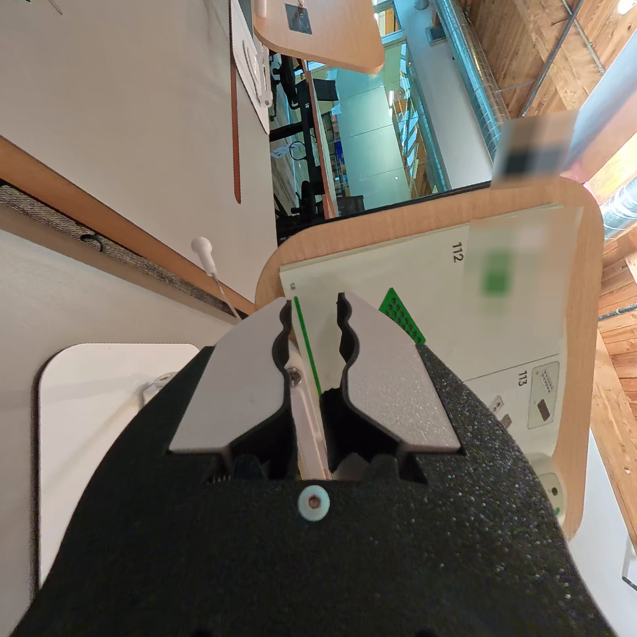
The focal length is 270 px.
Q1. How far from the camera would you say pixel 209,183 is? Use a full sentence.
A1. From the viewpoint of this photo, pixel 209,183 is 13.1 inches away.

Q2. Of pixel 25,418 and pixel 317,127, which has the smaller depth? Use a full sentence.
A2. Between pixel 25,418 and pixel 317,127, the one more in the foreground is pixel 25,418.

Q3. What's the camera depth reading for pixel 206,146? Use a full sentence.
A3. Looking through the camera, pixel 206,146 is about 13.4 inches away.

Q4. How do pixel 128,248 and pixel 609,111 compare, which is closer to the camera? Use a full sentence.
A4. Of pixel 128,248 and pixel 609,111, the lower depth value goes to pixel 128,248.

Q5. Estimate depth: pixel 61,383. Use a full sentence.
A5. In this image, the depth of pixel 61,383 is roughly 7.2 inches.

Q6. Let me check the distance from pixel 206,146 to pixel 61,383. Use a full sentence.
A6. The vector from pixel 206,146 to pixel 61,383 has a length of 12.2 inches.

